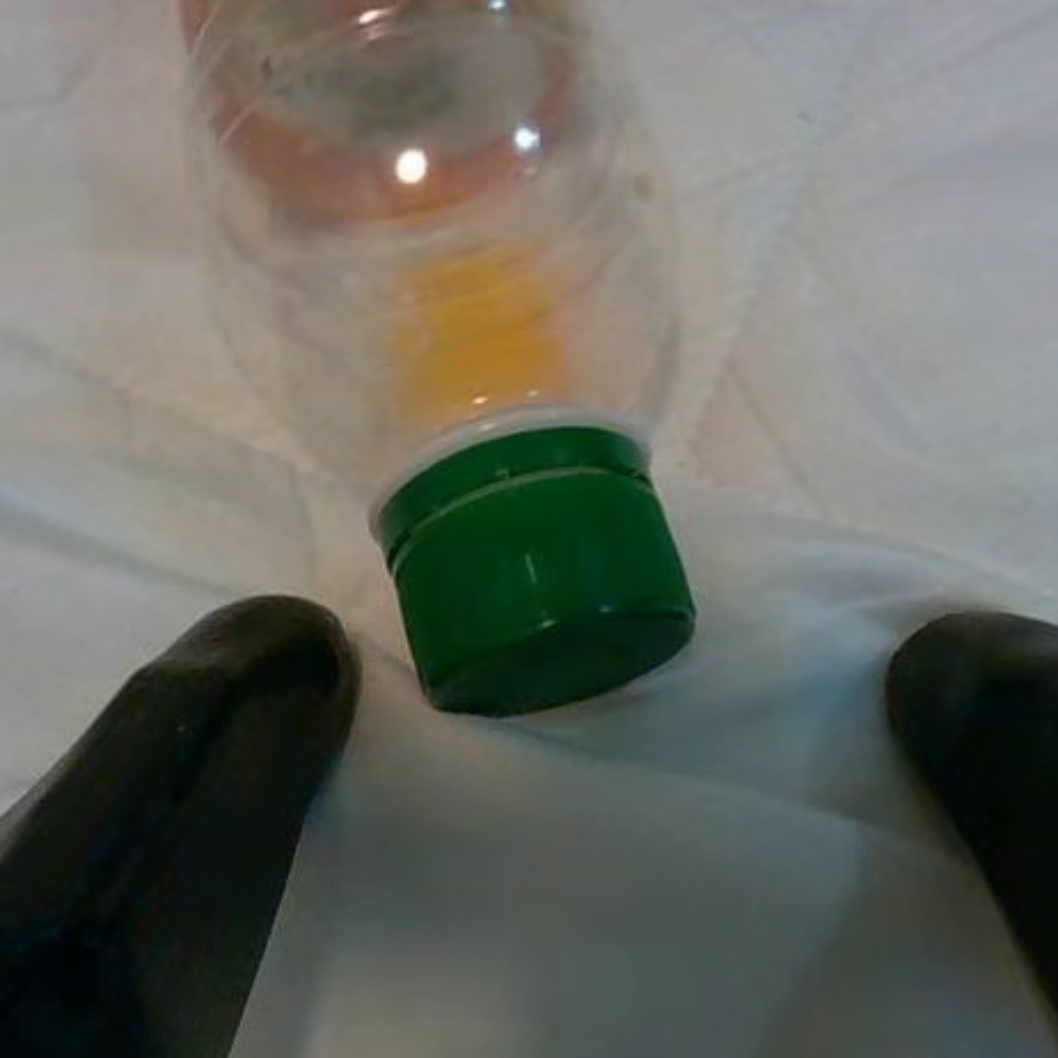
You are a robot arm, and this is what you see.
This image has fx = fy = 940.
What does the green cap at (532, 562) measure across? About 0.028m.
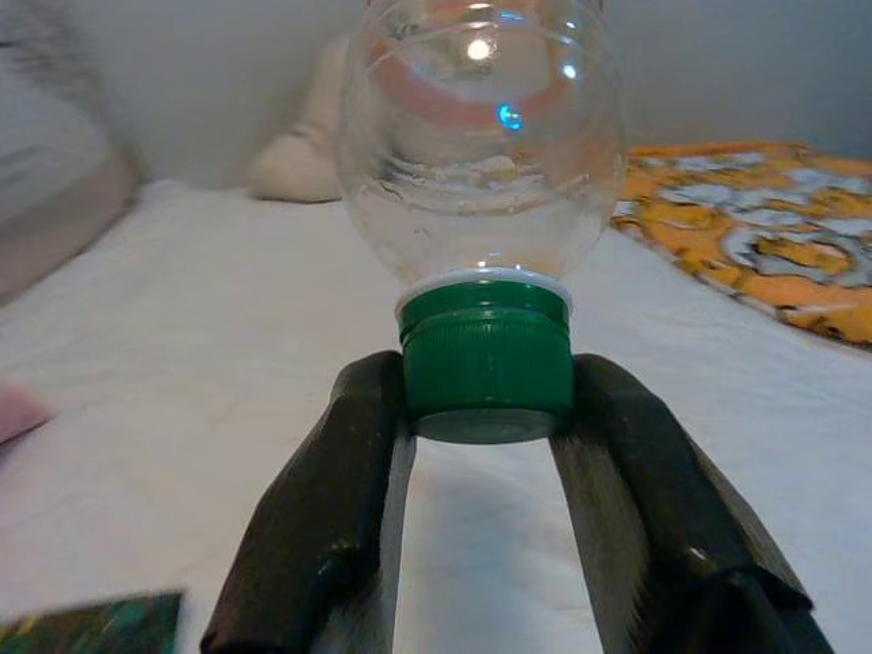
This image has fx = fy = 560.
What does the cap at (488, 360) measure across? About 0.027m.
